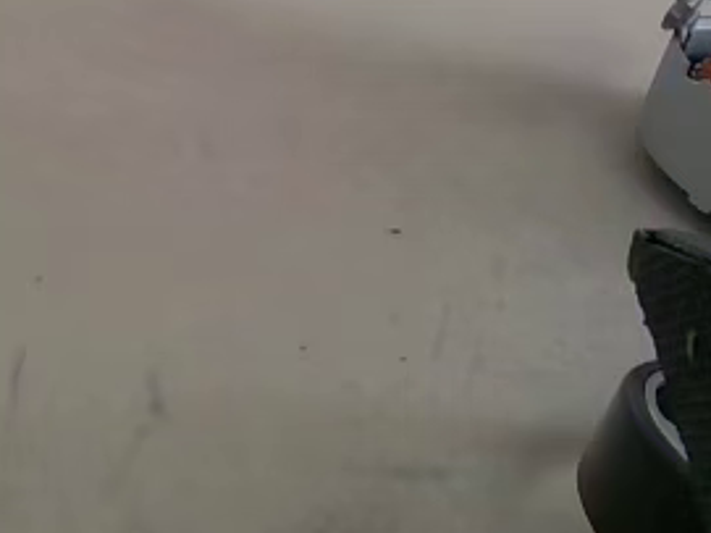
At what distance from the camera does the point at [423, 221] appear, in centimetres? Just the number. 23.1
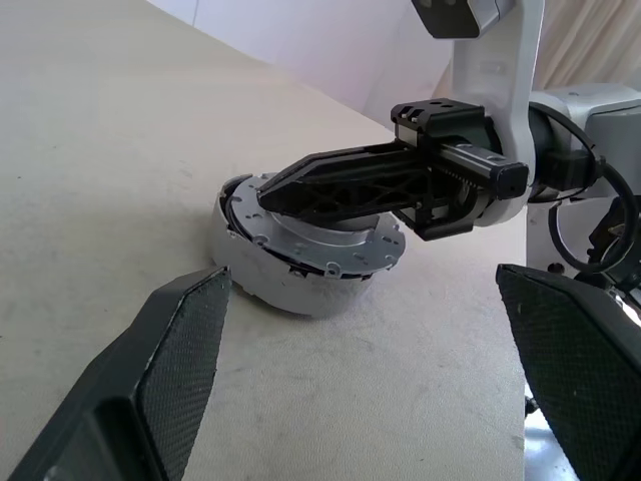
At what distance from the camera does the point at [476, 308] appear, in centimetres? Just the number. 27.6
